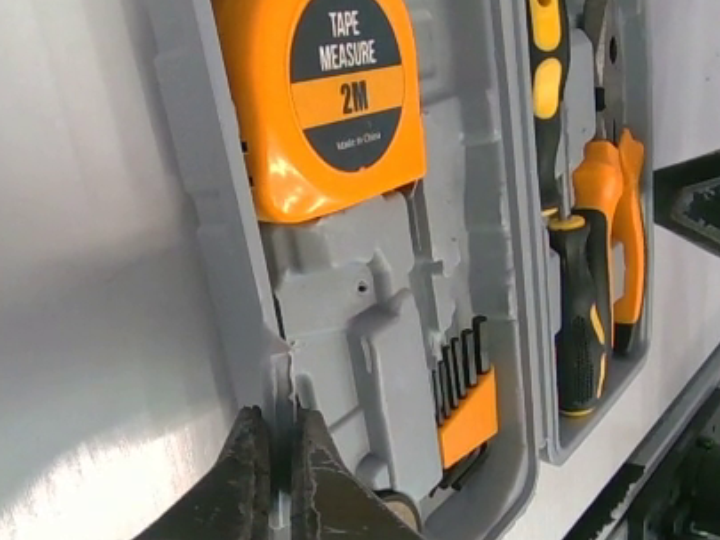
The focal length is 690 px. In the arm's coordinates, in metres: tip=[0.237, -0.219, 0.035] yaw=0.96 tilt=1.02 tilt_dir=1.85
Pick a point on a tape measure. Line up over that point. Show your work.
Tape measure: pixel (313, 22)
Where the gripper would land: (196, 405)
Error right in the picture: about 0.012 m
Error up in the picture: about 0.085 m
Picture right, in the arm's axes = (cos(yaw), sin(yaw)) = (cos(0.96), sin(0.96)) = (0.574, 0.819)
Picture up, in the arm's axes = (-sin(yaw), cos(yaw)) = (-0.819, 0.574)
Move = error right * picture right + error up * picture up = 0.012 * (0.574, 0.819) + 0.085 * (-0.819, 0.574) = (-0.063, 0.059) m
Target = tip + move = (0.237, -0.219) + (-0.063, 0.059) = (0.174, -0.160) m
Length of the move = sqrt((-0.063)^2 + 0.059^2) = 0.086 m
Lined up already (within 0.02 m)? 0.086 >= 0.02, so no
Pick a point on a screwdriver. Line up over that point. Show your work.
Screwdriver: pixel (582, 341)
Where the gripper would land: (196, 405)
Error right in the picture: about 0.177 m
Error up in the picture: about -0.002 m
Picture right, in the arm's axes = (cos(yaw), sin(yaw)) = (cos(0.96), sin(0.96)) = (0.574, 0.819)
Picture up, in the arm's axes = (-sin(yaw), cos(yaw)) = (-0.819, 0.574)
Move = error right * picture right + error up * picture up = 0.177 * (0.574, 0.819) + (-0.002) * (-0.819, 0.574) = (0.103, 0.144) m
Target = tip + move = (0.237, -0.219) + (0.103, 0.144) = (0.340, -0.075) m
Length of the move = sqrt(0.103^2 + 0.144^2) = 0.177 m
Lined up already (within 0.02 m)? 0.177 >= 0.02, so no
